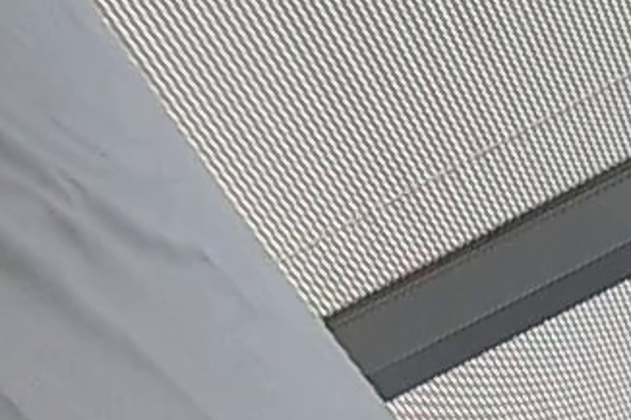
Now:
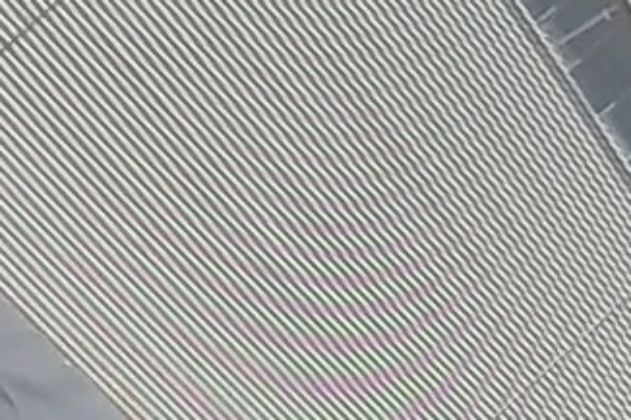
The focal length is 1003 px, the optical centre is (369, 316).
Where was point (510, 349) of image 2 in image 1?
[492, 31]
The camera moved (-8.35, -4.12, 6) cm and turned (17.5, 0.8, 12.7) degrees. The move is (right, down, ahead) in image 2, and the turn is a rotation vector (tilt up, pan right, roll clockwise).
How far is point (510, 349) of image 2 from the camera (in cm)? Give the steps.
Match in image 1: (492, 31)
Lens distortion: too large to triangulate
Estimated depth ≈ 134.2 cm
